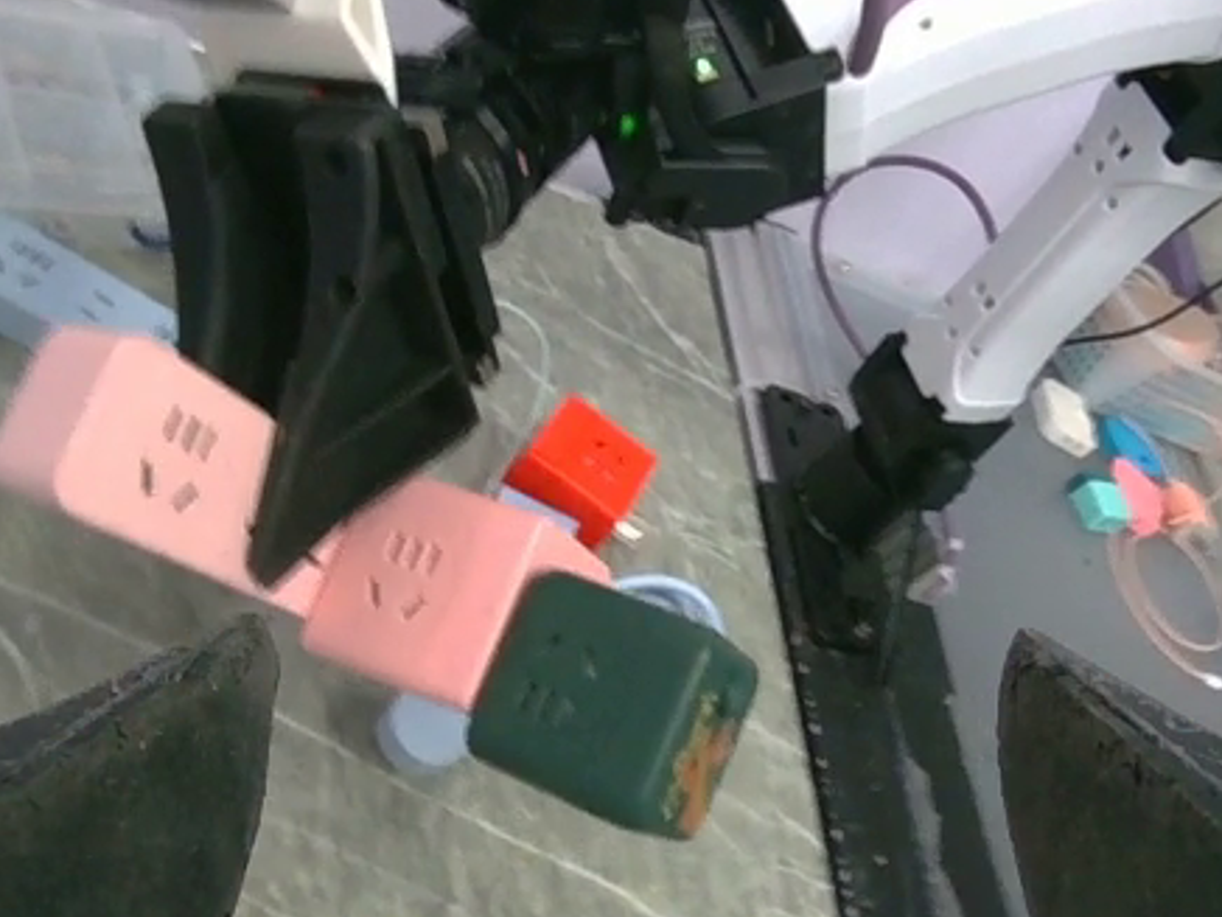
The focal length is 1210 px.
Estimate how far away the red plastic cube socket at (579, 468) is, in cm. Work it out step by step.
Actual span ~ 6.1 cm
Edge pixels: (536, 434), (631, 508)
Span in the image = sqrt((631 - 536)**2 + (508 - 434)**2) = 120 px
Distance = focal length * actual span / span in the image = 1210 * 6.1 / 120 = 61.5 cm
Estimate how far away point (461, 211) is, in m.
0.34
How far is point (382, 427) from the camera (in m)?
0.34
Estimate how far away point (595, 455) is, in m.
0.62
